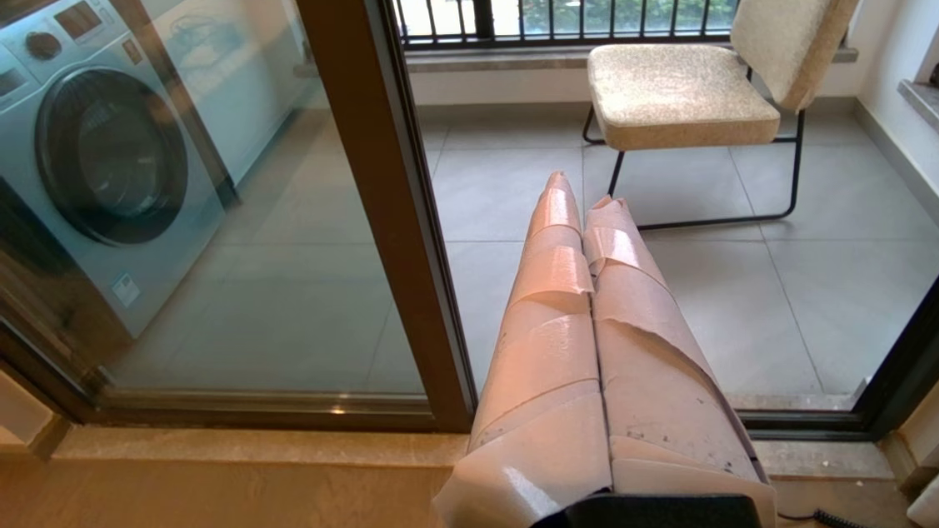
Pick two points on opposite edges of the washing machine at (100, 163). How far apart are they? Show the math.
True size ≈ 48.2 cm
Edges: (16, 20), (174, 288)
Size in pixels = √((174 − 16)² + (288 − 20)²) = 311 px
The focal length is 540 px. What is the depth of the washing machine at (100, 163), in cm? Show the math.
Distance from the camera = focal length × true size ÷ size in pixels = 540 × 48.2 ÷ 311 = 83.7 cm
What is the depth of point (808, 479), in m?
1.198
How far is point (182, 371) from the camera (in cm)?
119.9
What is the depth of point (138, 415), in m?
1.252
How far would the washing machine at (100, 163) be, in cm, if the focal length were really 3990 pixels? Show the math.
Distance from the camera = focal length × true size ÷ size in pixels = 3990 × 48.2 ÷ 311 = 618.4 cm
